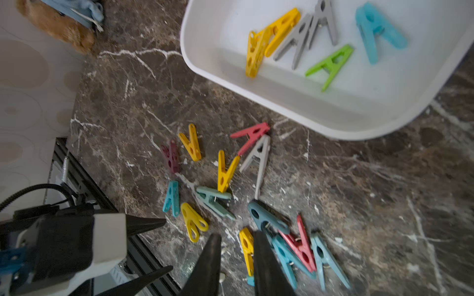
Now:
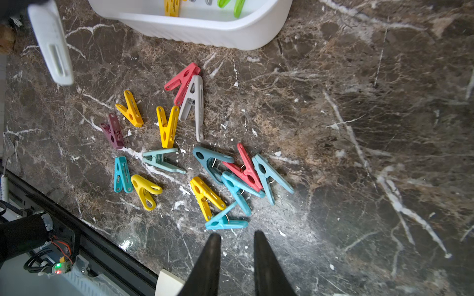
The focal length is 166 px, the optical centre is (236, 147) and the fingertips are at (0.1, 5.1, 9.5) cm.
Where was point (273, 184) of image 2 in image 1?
[327, 268]
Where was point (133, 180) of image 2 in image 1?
[183, 208]
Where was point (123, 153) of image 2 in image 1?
[176, 178]
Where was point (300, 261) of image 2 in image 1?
out of view
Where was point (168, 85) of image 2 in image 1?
[235, 134]
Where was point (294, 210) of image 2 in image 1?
out of view
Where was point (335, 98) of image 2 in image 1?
[420, 210]
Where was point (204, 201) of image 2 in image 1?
[250, 256]
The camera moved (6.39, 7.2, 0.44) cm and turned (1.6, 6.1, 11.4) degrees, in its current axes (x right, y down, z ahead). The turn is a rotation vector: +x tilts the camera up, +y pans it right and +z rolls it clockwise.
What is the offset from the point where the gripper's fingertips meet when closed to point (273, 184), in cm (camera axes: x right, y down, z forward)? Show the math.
Match in image 1: (327, 268)
Lens distortion: small, but non-square pixels can throw off triangulation
Depth by eye ≈ 19.4 cm
Right of the camera ≈ 4.4 cm
Down from the camera ≈ 4.1 cm
From the fingertips = (right, down, depth) - fingertips = (4.4, 4.1, 19.4) - (0.1, 5.1, 9.5) = (4.3, -1.0, 9.9) cm
Is that point where the fingertips would close? no
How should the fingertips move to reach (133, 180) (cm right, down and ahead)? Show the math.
Match in image 1: (183, 208)
Lens distortion: small
Corrected for the turn = (183, 208) rotated by (-1.6, -6.1, -11.4) degrees = (177, 227)
Shift in y = 227 - 180 = 47 px
Pixels from centre = 227 - 147 = 80 px
Depth = (focal length * move down - pixels from centre * move ahead) / shift = (166 * 7.2 - 80 * 0.44) / 47 = (1195.2 - 35.2) / 47 = 1160 / 47 = 24.7 cm
Right of the camera ≈ -15.3 cm
Down from the camera ≈ 4.6 cm
From the fingertips = (right, down, depth) - fingertips = (-15.3, 4.6, 24.7) - (0.1, 5.1, 9.5) = (-15.4, -0.5, 15.2) cm
Is that point where the fingertips would close? no
